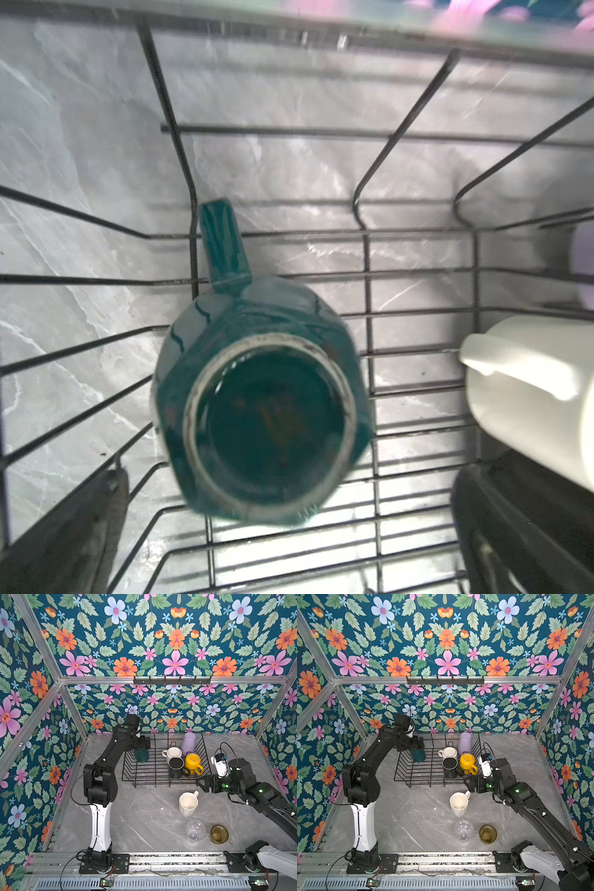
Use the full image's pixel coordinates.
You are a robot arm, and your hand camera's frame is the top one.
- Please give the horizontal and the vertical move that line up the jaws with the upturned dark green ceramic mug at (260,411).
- Needs 0.7 cm to the left and 2.2 cm up to point at the upturned dark green ceramic mug at (260,411).
